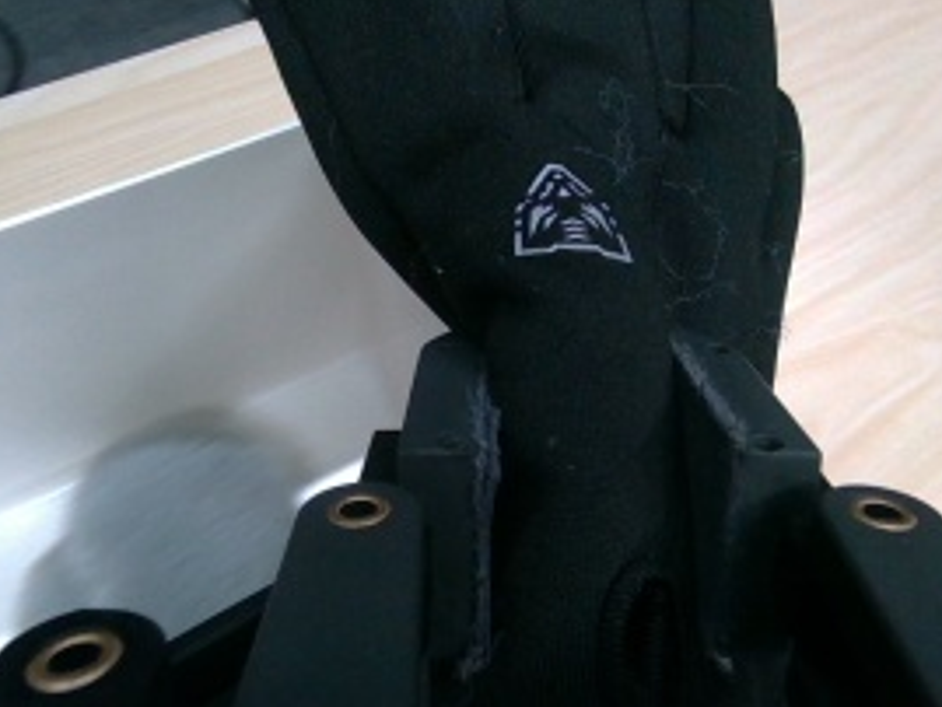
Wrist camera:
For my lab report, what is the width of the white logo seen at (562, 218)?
12 millimeters

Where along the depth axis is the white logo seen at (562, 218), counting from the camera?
95 millimeters

